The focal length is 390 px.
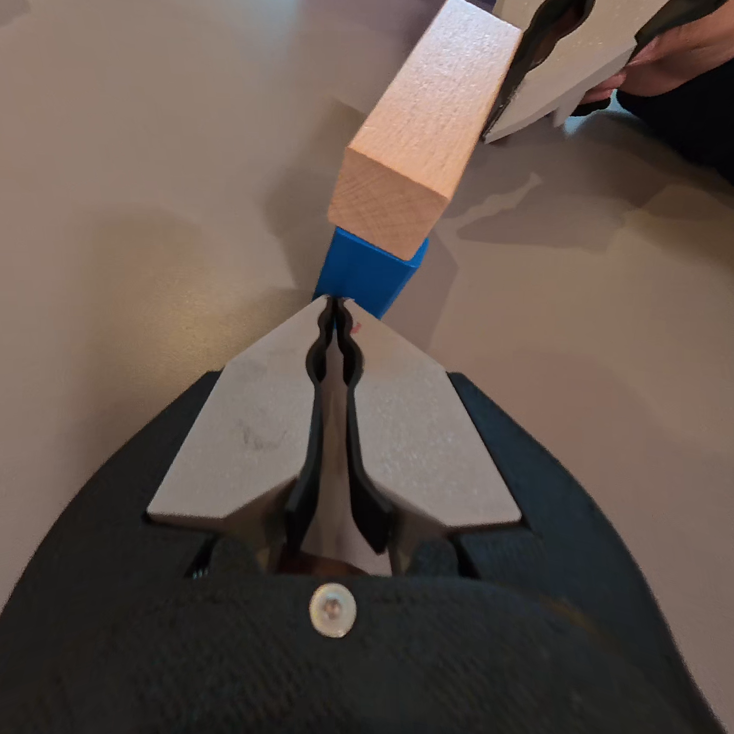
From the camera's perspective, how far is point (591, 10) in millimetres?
161

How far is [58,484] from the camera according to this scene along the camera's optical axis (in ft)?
0.424

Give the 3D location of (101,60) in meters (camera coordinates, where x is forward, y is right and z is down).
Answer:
(0.186, -0.143, -0.165)

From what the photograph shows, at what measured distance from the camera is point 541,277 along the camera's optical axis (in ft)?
0.728

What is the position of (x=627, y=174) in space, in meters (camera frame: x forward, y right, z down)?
(0.275, 0.177, -0.135)

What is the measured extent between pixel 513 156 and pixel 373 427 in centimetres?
24.2

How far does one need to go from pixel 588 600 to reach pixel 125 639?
0.061 metres

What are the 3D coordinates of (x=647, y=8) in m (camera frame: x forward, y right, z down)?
(0.157, 0.113, -0.146)

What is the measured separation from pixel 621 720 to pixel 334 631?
32 millimetres

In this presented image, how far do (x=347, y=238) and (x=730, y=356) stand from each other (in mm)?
245

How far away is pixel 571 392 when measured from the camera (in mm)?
202

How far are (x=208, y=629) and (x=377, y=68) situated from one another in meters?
0.300

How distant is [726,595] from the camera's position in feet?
0.623

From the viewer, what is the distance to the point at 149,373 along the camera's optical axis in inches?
5.83

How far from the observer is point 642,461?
0.658 feet

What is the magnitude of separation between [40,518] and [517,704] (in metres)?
0.147

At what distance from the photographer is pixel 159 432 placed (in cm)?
7.8

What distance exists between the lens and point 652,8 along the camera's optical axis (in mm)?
156
